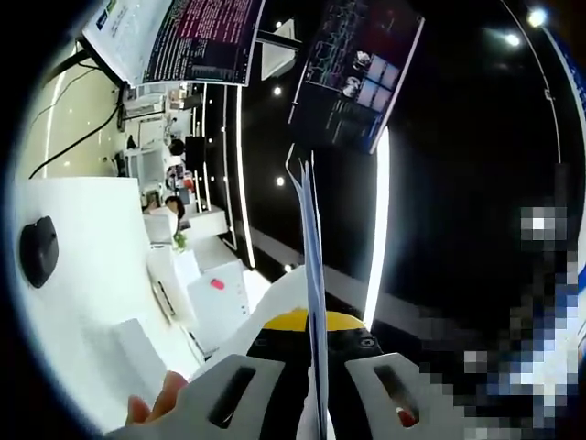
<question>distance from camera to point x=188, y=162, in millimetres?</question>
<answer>Around 2757 millimetres.</answer>
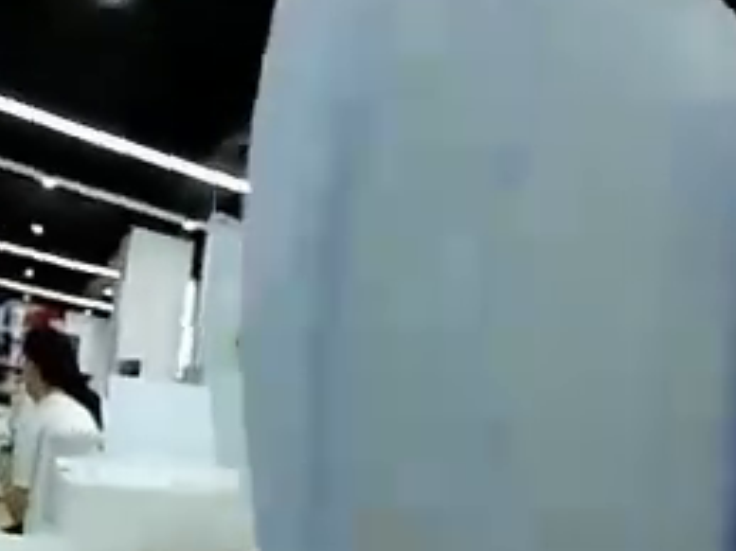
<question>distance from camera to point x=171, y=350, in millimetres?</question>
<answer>Around 5608 millimetres.</answer>
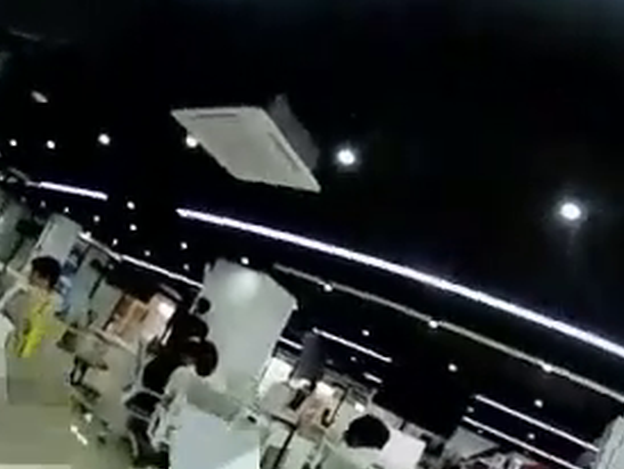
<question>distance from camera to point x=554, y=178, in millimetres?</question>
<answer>Around 2867 millimetres.</answer>
